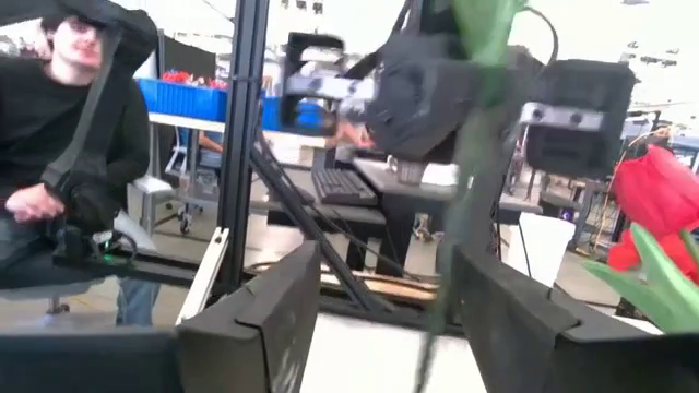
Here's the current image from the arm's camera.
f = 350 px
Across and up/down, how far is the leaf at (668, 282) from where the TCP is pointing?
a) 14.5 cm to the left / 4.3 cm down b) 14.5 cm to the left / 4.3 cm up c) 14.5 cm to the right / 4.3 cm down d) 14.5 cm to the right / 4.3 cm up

c) 14.5 cm to the right / 4.3 cm down

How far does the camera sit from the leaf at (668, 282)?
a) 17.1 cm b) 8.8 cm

a) 17.1 cm

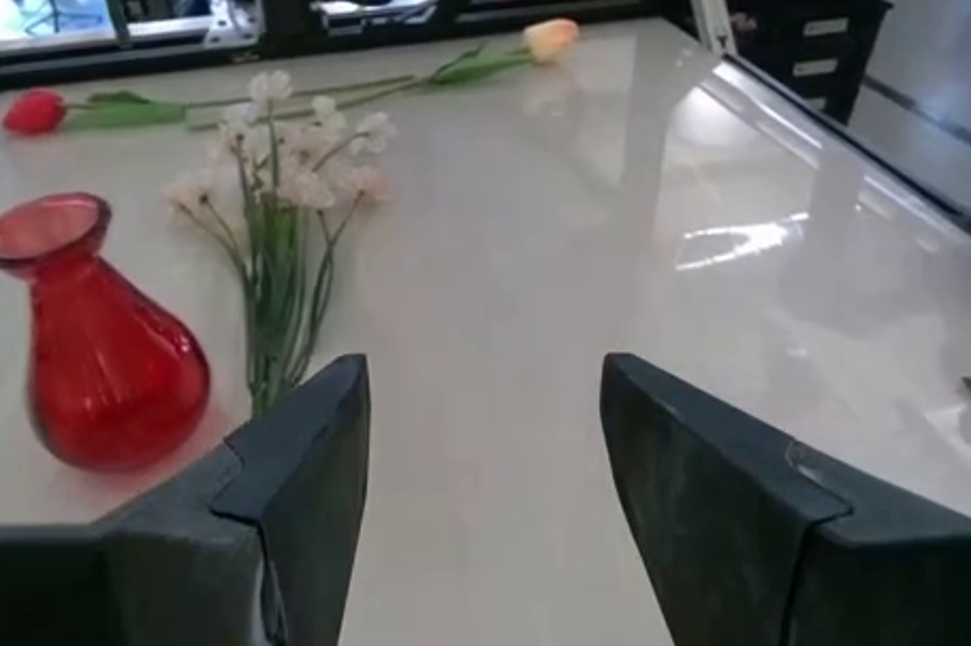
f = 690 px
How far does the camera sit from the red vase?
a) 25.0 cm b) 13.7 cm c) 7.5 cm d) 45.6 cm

a) 25.0 cm

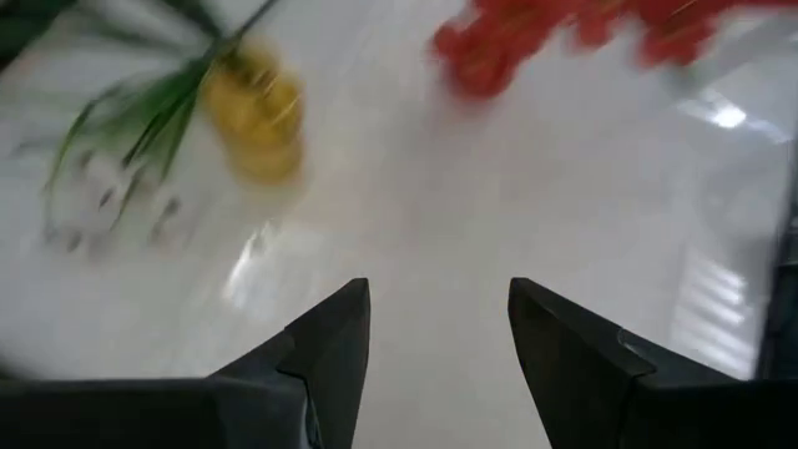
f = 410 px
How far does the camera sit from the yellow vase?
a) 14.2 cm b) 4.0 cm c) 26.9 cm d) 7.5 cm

c) 26.9 cm

